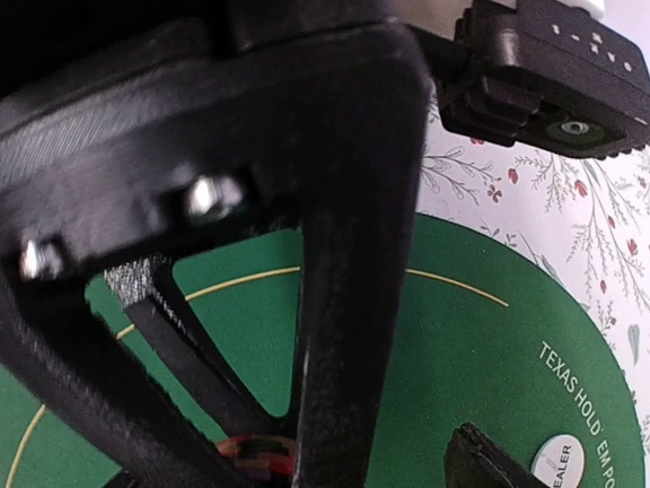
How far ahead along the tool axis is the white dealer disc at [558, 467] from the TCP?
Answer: The fingertips would draw level with the white dealer disc at [558, 467] after a forward move of 0.044 meters.
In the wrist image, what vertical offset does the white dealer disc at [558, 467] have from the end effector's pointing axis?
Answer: According to the wrist camera, the white dealer disc at [558, 467] sits relative to the claw's center line at 0.111 meters down.
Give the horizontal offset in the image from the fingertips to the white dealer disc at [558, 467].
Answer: To line the gripper up with the white dealer disc at [558, 467], it needs to move 0.152 meters right.
